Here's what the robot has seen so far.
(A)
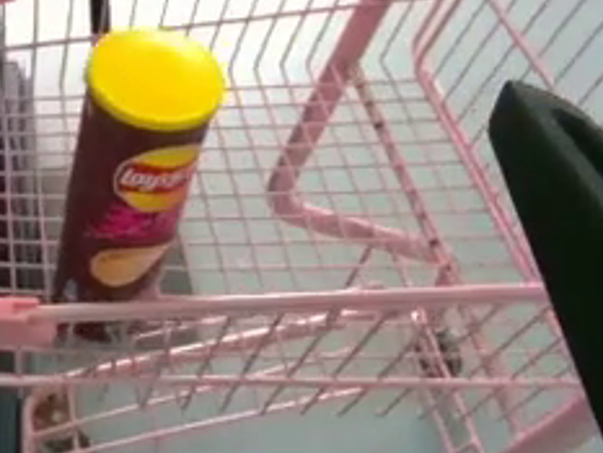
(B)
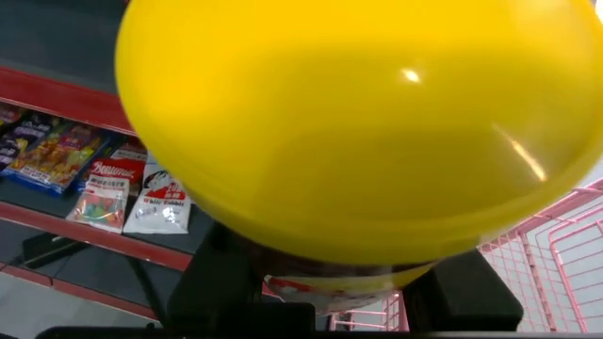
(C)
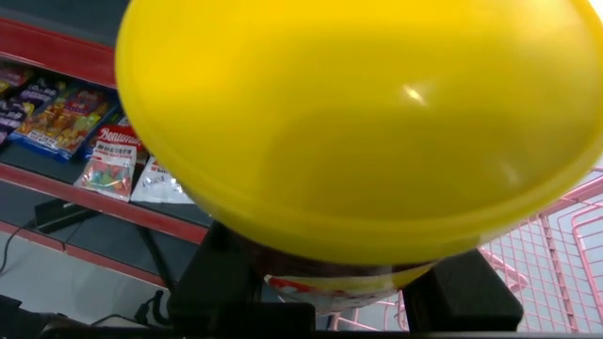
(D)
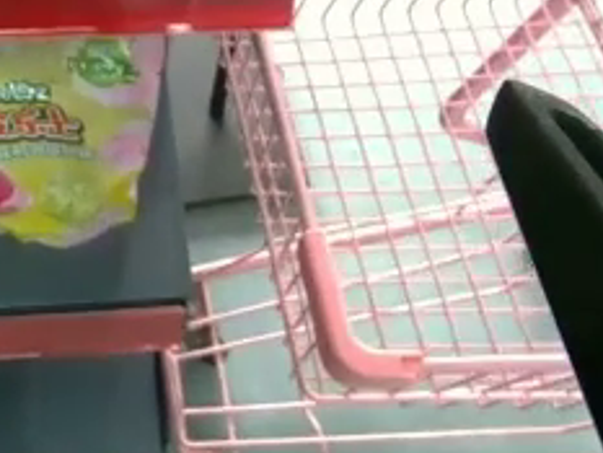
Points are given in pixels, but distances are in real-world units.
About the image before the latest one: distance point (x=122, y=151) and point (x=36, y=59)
38.3 cm
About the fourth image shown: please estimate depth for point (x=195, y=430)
103.2 cm
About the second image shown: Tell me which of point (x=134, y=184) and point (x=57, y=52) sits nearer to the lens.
point (x=57, y=52)
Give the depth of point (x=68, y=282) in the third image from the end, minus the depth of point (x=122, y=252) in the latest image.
33.5 cm
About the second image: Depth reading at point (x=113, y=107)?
33.2 cm
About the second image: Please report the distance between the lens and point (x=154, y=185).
70.2 cm
